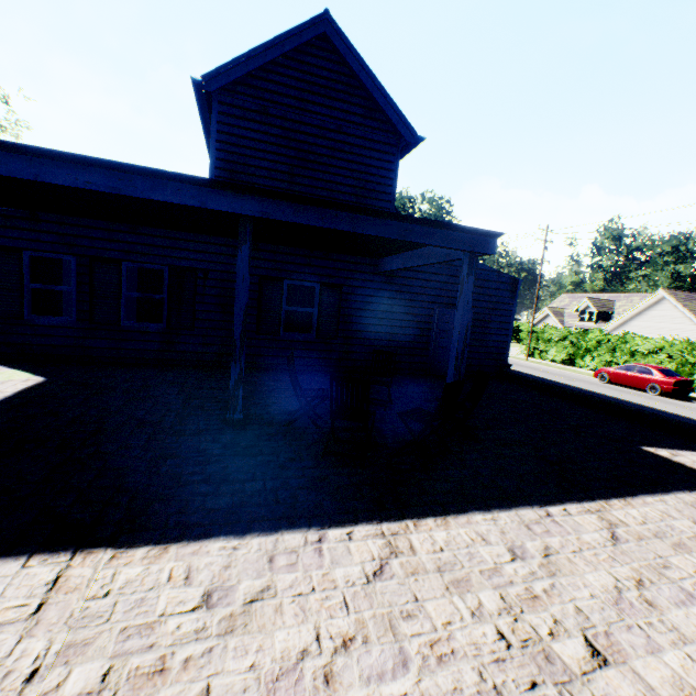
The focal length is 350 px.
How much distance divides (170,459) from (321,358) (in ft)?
21.8

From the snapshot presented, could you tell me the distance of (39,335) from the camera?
8.53 metres

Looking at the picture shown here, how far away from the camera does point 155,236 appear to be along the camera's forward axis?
352 inches

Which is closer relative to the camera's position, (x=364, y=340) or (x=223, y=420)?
(x=223, y=420)

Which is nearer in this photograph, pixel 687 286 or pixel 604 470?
pixel 604 470

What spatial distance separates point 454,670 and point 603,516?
283cm

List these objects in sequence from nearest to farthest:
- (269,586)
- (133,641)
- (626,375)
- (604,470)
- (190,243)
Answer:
(133,641) < (269,586) < (604,470) < (190,243) < (626,375)

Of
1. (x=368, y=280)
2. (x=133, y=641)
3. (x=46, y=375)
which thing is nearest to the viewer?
(x=133, y=641)

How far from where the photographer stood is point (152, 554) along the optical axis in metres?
2.68

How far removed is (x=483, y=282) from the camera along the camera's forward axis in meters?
11.9

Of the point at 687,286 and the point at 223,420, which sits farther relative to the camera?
the point at 687,286

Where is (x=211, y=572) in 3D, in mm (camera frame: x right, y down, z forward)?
(-993, 1633, 2567)

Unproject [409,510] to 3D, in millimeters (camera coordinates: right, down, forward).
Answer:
(629, 1661, 3596)

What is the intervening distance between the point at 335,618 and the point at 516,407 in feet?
24.0

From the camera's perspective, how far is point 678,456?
5.97 meters

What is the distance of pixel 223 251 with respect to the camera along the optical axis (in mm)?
9446

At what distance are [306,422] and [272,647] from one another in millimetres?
3895

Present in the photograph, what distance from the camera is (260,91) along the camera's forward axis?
916cm

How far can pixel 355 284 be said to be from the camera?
10629 mm

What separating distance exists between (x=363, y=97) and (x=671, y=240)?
81.3m

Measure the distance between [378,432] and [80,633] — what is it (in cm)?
427

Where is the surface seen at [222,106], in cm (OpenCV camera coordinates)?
(-319, -616, 895)

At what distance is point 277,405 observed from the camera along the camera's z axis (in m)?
6.74
